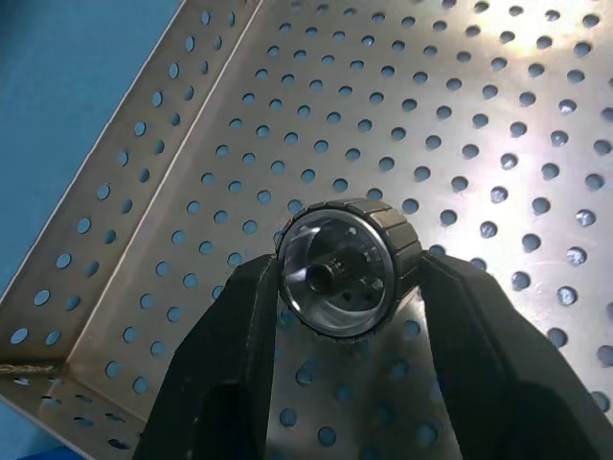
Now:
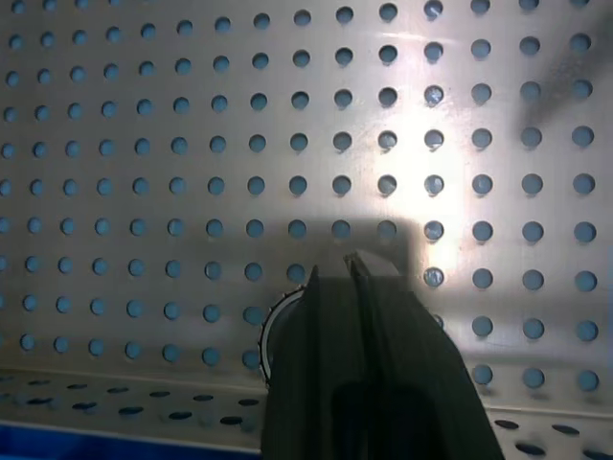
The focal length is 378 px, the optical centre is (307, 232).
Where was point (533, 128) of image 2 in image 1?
out of view
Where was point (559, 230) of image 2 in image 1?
out of view
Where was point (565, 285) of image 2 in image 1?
out of view
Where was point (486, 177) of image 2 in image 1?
out of view
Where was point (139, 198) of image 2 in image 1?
hidden
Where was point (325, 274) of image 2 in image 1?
on the gripper
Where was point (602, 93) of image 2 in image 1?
out of view
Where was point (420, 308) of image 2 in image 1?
on the gripper
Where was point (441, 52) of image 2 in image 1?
out of view
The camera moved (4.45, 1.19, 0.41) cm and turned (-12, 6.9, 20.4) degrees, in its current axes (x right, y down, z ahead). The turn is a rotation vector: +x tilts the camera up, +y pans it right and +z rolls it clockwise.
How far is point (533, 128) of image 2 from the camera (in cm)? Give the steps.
Same point in image 1: out of view, so can't triangulate
Estimated depth ≈ 12.5 cm
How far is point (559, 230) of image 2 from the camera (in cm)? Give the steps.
Same point in image 1: out of view, so can't triangulate
Estimated depth ≈ 12.3 cm
